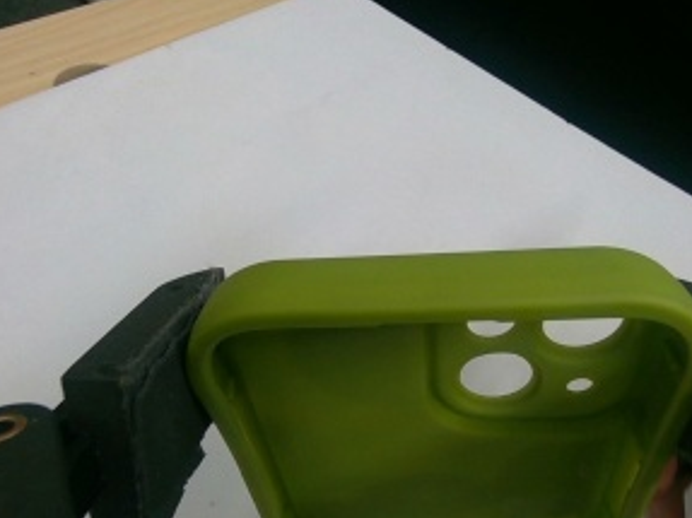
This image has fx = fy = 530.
As seen in the photo, which lies farther from the camera: point [92, 263] or point [244, 3]?
point [244, 3]
farther from camera: point [128, 66] or point [124, 268]?
point [128, 66]
For this image, is the camera closer to point [452, 54] or not, when compared with point [606, 239]? (yes/no)
no
Quick one: depth of point [657, 213] (cm)? Digits only.
37.7
Please estimate how far point [124, 268] lies from point [606, 239]. Measure in cm. Digits only.
30.1
I need the actual distance from point [244, 3] to point [128, 66], not the on-screen one. Measure in cm. Digits only.
15.3
How far are point [92, 263] and point [657, 213] from each other (cm)? Digits only.
37.6
